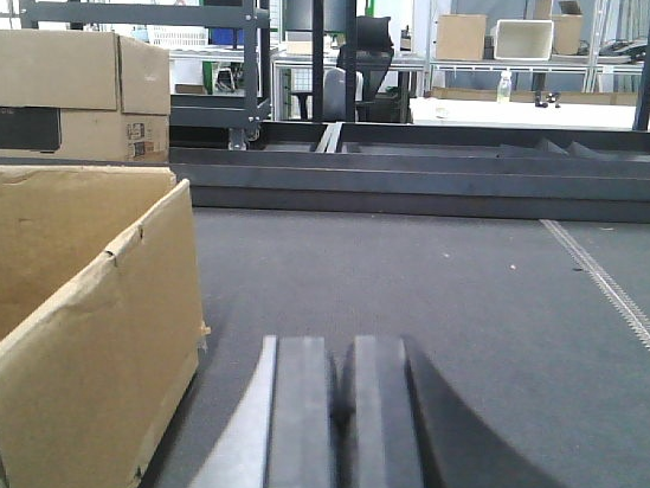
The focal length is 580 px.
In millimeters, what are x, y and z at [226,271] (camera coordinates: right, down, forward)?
(-131, 37, 787)

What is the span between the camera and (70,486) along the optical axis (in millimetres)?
336

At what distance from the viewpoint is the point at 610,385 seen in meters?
0.572

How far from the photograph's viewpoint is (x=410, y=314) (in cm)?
69.1

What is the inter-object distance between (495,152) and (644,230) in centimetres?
75.7

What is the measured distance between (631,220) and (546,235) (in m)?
0.182

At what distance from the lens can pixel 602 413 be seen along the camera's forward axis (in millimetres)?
534

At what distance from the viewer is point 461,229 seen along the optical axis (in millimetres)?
939

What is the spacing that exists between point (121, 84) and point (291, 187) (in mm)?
346

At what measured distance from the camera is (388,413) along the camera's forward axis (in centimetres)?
8.5

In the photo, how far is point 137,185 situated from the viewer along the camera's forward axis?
52.9 cm

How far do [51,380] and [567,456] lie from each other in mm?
393

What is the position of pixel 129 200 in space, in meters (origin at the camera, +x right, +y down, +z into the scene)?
(-0.178, -0.040, 0.537)

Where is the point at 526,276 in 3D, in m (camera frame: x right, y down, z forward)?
(0.270, 0.043, 0.788)

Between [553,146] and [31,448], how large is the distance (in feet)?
5.463

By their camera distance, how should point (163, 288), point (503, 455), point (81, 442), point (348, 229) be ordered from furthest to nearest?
point (348, 229), point (163, 288), point (81, 442), point (503, 455)

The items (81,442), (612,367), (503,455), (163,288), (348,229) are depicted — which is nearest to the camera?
(503,455)

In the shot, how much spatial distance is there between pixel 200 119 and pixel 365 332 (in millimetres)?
1141

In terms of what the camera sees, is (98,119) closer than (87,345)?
No

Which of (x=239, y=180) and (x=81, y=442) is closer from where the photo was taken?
(x=81, y=442)

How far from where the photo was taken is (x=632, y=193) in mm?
969

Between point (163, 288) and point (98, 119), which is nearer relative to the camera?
point (163, 288)

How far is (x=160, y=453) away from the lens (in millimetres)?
483
